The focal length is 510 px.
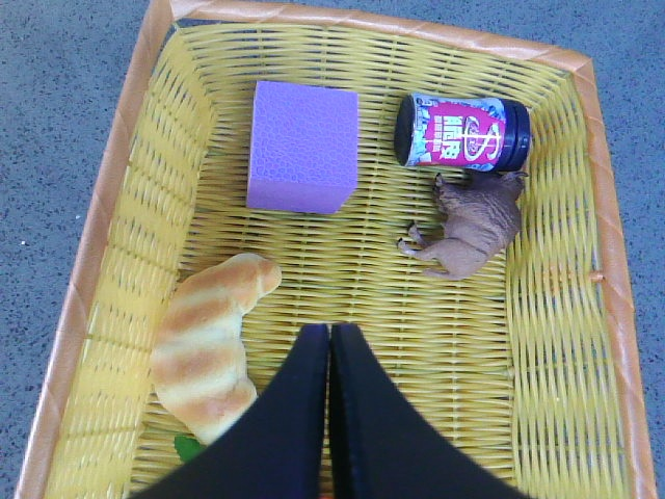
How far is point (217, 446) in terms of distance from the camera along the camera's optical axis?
69mm

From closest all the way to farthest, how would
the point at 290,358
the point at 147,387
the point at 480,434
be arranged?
the point at 290,358
the point at 147,387
the point at 480,434

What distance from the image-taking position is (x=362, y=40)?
12.79 inches

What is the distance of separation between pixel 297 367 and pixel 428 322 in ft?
0.818

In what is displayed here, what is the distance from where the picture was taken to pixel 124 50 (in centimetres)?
36.3

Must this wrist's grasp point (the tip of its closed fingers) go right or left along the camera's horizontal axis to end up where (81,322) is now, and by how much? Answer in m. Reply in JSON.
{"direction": "left", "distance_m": 0.119}

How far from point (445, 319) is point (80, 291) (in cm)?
21.3

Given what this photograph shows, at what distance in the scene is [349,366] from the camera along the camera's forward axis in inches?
3.55

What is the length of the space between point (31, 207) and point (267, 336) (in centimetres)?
16.9

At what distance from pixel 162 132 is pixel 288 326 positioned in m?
0.138

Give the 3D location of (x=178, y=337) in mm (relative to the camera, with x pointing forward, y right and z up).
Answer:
(270, -79, -52)

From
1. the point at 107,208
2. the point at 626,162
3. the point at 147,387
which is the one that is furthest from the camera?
the point at 626,162

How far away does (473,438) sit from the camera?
310 mm

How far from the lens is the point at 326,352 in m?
0.097

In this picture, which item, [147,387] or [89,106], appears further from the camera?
[89,106]

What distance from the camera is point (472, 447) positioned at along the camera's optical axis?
308 millimetres

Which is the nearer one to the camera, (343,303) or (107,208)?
(107,208)

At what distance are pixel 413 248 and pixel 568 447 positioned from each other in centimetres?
14.2

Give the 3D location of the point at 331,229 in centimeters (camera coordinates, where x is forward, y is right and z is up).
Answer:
(33.8, 0.2, 0.5)

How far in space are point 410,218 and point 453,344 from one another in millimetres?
87

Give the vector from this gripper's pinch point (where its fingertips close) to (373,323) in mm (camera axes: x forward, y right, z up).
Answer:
(208, 25, -23)

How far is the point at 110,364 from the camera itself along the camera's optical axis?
0.258m

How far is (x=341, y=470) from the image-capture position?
61 millimetres

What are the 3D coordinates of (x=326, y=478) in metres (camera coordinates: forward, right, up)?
(0.084, 0.000, -0.039)

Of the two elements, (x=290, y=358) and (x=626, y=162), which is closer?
(x=290, y=358)

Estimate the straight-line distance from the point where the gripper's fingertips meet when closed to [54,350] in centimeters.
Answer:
17.1

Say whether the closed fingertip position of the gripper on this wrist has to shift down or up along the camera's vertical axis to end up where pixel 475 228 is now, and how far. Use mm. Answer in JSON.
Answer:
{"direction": "up", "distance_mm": 38}
